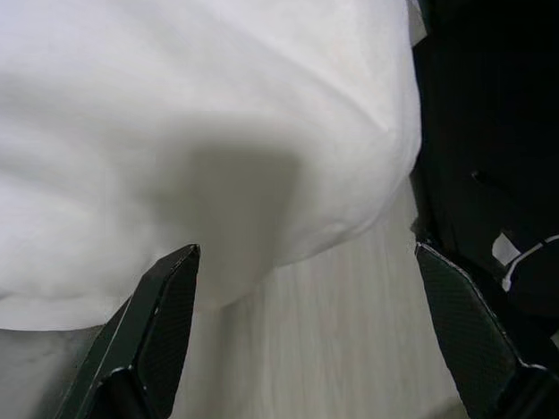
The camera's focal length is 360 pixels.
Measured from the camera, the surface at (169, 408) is 79 mm away.
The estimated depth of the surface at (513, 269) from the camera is 538 mm.
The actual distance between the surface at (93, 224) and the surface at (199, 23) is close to 75 mm.
